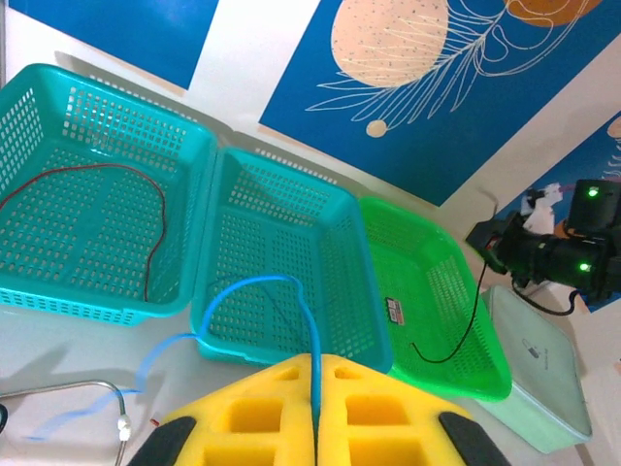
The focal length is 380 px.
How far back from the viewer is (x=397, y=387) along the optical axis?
7.3 cm

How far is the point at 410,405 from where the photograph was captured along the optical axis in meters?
0.067

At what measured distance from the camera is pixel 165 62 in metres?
0.583

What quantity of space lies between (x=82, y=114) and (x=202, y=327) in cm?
39.6

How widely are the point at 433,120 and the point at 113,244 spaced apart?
0.546 m

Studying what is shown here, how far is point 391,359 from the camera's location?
48.8cm

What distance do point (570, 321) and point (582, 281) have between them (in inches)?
23.07

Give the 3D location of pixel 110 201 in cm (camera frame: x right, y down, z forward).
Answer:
(-29.3, -4.5, 55.3)

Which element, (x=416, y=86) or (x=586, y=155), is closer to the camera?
(x=416, y=86)

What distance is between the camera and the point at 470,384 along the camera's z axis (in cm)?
63.2

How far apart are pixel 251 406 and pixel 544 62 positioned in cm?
71.1

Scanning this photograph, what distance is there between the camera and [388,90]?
0.623m

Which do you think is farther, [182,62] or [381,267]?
[381,267]

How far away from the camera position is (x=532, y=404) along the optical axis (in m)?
0.616

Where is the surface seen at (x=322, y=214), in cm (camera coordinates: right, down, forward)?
(2.1, -3.4, 71.1)

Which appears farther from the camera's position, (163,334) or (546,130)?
(546,130)

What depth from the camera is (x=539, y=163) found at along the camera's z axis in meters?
0.732
